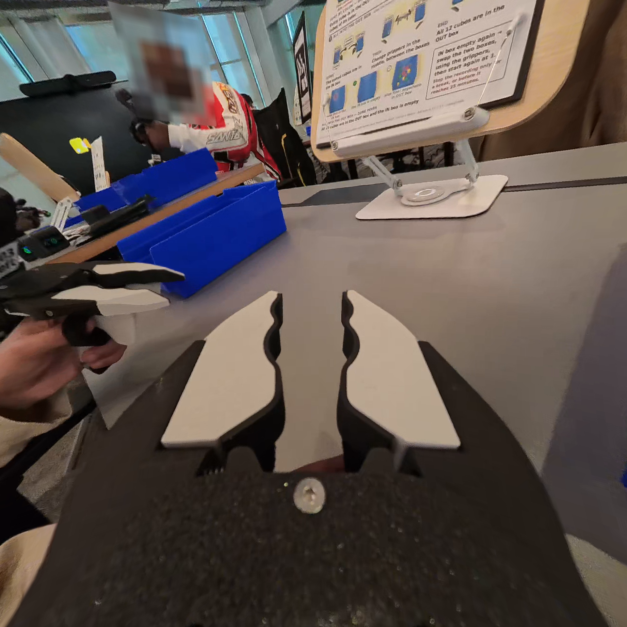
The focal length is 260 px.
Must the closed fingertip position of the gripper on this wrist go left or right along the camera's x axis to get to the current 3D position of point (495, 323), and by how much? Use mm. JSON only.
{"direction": "right", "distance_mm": 158}

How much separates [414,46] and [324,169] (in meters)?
3.57

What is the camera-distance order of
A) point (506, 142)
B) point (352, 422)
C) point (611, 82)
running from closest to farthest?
point (352, 422) → point (611, 82) → point (506, 142)

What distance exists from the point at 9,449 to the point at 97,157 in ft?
7.86

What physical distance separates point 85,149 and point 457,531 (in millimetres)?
4304

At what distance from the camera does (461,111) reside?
296 mm

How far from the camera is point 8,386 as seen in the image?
25.5cm

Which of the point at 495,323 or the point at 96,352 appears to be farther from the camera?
the point at 96,352

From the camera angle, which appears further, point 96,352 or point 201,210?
point 201,210

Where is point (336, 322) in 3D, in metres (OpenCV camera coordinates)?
(0.026, 0.010, 0.293)

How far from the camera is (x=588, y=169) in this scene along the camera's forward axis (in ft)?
1.28

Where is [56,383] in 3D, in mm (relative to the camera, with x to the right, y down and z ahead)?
(-276, 75, 282)

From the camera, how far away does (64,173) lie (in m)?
2.86

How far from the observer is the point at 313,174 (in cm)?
168.5

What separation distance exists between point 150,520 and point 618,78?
180.4 centimetres

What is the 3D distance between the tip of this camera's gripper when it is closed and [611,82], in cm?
172.4

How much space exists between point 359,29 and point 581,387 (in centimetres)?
51.1

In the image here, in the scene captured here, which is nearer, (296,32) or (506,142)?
(296,32)

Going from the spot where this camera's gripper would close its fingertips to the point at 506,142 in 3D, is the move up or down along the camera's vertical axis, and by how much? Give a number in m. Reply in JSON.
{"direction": "up", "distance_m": 0.868}

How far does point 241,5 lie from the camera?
14.994ft

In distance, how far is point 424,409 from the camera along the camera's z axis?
0.229 feet

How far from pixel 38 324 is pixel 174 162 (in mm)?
794

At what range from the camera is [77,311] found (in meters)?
0.23

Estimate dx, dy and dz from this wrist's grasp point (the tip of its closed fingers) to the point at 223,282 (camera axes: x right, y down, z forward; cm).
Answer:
(-16.0, -4.6, 32.7)

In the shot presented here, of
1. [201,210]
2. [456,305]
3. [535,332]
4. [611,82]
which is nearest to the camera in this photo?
[535,332]

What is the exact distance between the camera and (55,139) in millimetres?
2763

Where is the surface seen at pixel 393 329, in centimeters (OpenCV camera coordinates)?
(3.0, 0.6, 9.8)
